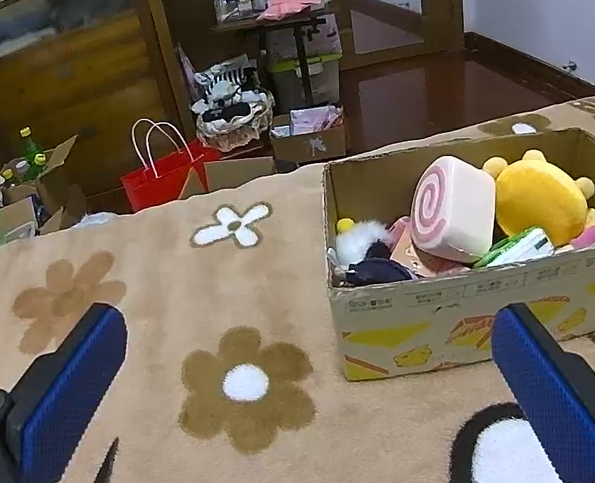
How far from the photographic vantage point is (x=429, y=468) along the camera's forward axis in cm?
25.7

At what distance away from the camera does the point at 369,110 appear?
5.682 feet

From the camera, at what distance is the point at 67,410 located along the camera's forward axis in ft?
0.254

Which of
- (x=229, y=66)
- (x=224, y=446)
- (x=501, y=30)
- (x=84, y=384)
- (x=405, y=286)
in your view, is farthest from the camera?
(x=501, y=30)

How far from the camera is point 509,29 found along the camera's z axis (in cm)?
174.8

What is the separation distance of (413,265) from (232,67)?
1278 millimetres

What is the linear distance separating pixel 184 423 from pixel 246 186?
0.326m

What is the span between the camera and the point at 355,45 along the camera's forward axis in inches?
80.25

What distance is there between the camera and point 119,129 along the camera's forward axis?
55.54 inches

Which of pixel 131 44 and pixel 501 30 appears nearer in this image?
pixel 131 44

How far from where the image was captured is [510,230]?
0.347m

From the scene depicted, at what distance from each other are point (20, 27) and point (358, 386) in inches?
59.30

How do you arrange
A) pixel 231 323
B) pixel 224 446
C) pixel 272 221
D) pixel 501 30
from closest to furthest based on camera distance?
pixel 224 446 < pixel 231 323 < pixel 272 221 < pixel 501 30

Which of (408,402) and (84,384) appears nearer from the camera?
(84,384)

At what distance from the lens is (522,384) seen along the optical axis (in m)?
0.091

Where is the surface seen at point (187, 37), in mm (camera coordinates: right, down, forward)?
(-405, -727, 1413)

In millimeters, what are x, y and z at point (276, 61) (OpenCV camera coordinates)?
(-84, -681, 1553)

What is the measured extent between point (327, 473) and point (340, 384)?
7.5 cm

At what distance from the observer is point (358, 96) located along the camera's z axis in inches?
72.96

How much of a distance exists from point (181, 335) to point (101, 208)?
120.8 centimetres

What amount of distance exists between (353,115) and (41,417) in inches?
69.08

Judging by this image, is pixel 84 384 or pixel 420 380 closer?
pixel 84 384

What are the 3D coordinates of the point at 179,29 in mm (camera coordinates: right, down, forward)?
(-430, -749, 1384)
